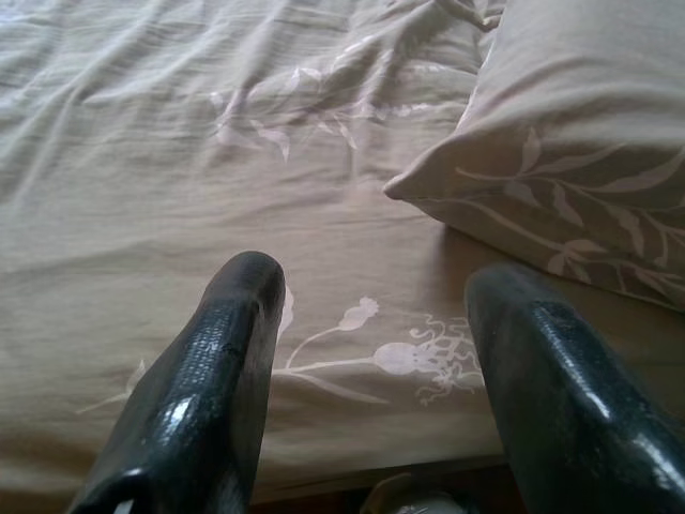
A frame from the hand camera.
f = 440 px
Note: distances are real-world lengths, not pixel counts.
Question: Tell me the distance between the spot at (346, 310) and the spot at (181, 300).
Answer: 112 mm.

Question: The spot at (97, 34) or the spot at (61, 291), which one's closer?
Answer: The spot at (61, 291).

Question: Camera-to-spot at (562, 25) range?
Answer: 276 mm.

Question: What's the camera's distance to the spot at (346, 310)?
Answer: 293 mm.

Question: Give the 3D distance separating the spot at (125, 330) and the spot at (500, 65).
Answer: 304 mm.

